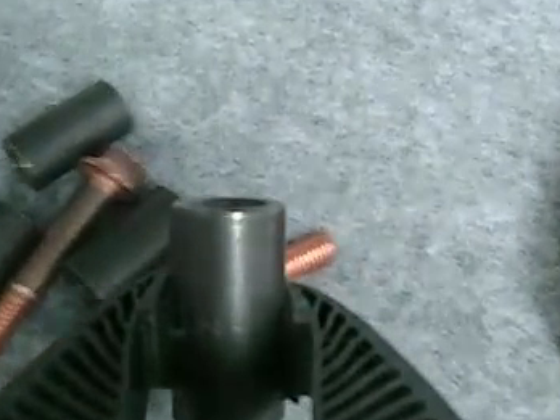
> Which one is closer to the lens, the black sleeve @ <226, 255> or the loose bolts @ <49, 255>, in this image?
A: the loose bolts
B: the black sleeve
B: the black sleeve
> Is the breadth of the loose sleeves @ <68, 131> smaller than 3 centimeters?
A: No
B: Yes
B: Yes
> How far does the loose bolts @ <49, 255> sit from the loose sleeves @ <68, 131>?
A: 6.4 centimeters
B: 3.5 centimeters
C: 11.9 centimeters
B: 3.5 centimeters
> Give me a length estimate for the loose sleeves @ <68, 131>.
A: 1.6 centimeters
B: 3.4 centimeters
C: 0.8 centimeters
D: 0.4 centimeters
B: 3.4 centimeters
